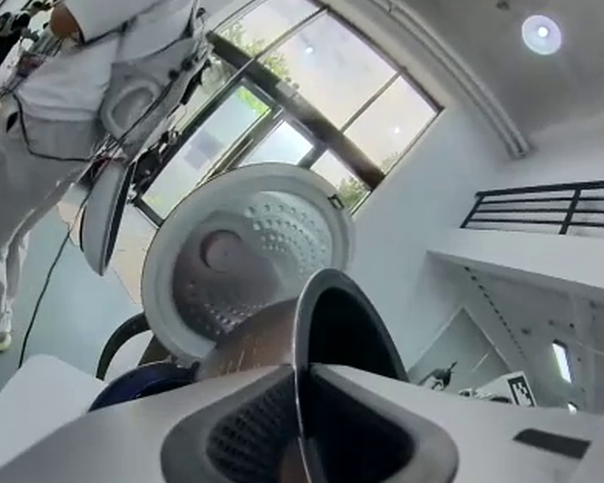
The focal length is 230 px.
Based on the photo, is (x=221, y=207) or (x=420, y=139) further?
(x=420, y=139)

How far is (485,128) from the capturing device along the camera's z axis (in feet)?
11.549

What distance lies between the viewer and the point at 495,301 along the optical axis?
11.446ft

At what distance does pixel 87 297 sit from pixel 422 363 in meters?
4.710

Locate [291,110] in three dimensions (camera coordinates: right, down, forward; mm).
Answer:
(-163, -2013, 3356)

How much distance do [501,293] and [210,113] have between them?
5399 mm

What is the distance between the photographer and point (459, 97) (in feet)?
11.116

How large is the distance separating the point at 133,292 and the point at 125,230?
43.59 inches

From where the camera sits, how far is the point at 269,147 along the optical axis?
3414mm

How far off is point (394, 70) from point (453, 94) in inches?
44.48

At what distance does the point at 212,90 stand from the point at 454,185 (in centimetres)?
420.3

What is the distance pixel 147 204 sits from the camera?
3.230 meters

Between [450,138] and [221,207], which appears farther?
[450,138]

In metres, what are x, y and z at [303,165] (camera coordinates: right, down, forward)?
(0.023, -1.150, 3.489)

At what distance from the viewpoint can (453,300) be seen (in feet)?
11.871

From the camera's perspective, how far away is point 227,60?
317.6 cm

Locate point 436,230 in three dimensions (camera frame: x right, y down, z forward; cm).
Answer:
(217.2, -18.8, 351.8)

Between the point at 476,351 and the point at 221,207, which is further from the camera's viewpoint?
the point at 476,351

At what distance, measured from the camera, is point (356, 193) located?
363.7cm

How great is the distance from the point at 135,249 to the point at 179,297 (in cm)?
263.8

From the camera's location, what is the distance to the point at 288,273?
11.75 inches
